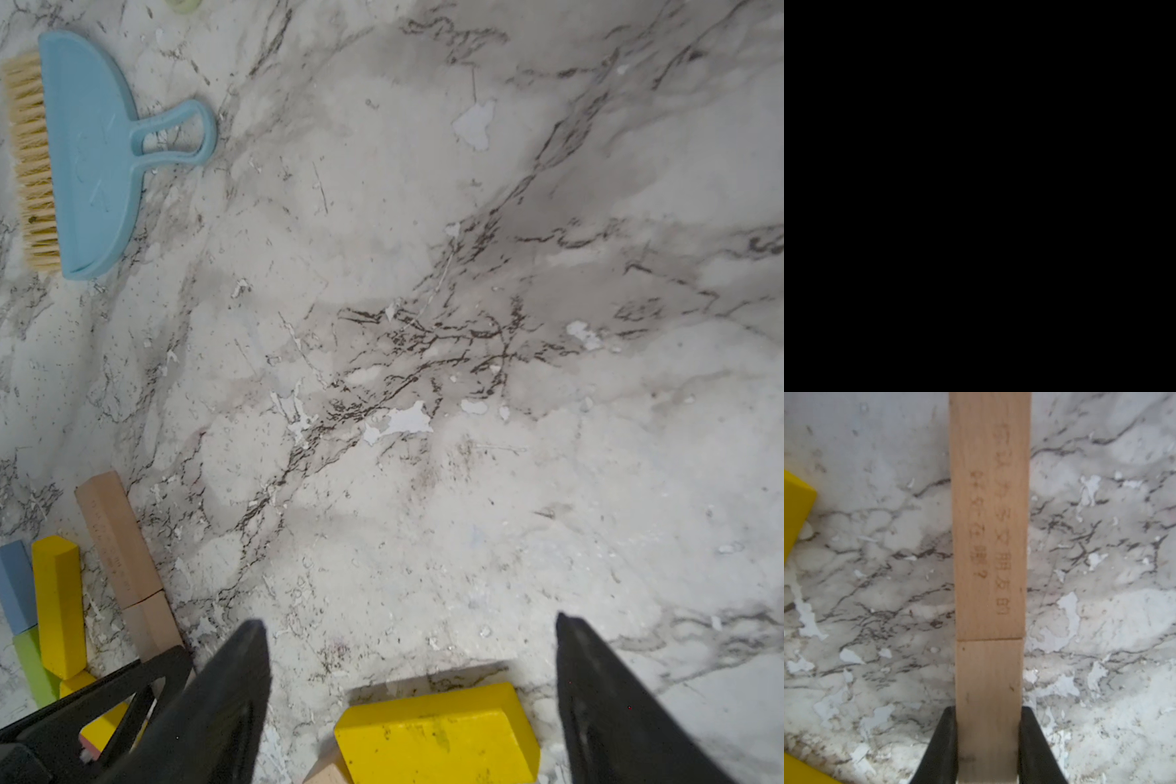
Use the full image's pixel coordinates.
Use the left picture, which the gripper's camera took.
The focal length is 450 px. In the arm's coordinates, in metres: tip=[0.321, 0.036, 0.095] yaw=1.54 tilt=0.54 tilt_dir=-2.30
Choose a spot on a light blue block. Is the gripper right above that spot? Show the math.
Light blue block: at (9, 586)
Where the gripper would land: (498, 505)
Error right in the picture ≈ -0.355 m
Error up in the picture ≈ -0.113 m
Picture right, in the arm's axes = (cos(yaw), sin(yaw)) = (cos(1.54), sin(1.54)) = (0.031, 1.000)
Picture up, in the arm's axes = (-sin(yaw), cos(yaw)) = (-1.000, 0.031)
Move = error right × picture right + error up × picture up = -0.355 × (0.031, 1.000) + (-0.113) × (-1.000, 0.031) = (0.102, -0.359) m
New position = tip + move = (0.321, 0.036) + (0.102, -0.359) = (0.423, -0.323) m
Length of the move = √(0.102² + (-0.359)²) = 0.373 m
Lined up (within 0.02 m)? 0.373 ≥ 0.02, so no
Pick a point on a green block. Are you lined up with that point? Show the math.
Green block: at (36, 665)
Where the gripper would land: (498, 505)
Error right in the picture ≈ -0.332 m
Error up in the picture ≈ -0.166 m
Picture right, in the arm's axes = (cos(yaw), sin(yaw)) = (cos(1.54), sin(1.54)) = (0.031, 1.000)
Picture up, in the arm's axes = (-sin(yaw), cos(yaw)) = (-1.000, 0.031)
Move = error right × picture right + error up × picture up = -0.332 × (0.031, 1.000) + (-0.166) × (-1.000, 0.031) = (0.156, -0.337) m
New position = tip + move = (0.321, 0.036) + (0.156, -0.337) = (0.477, -0.301) m
Length of the move = √(0.156² + (-0.337)²) = 0.371 m
Lined up (within 0.02 m)? 0.371 ≥ 0.02, so no
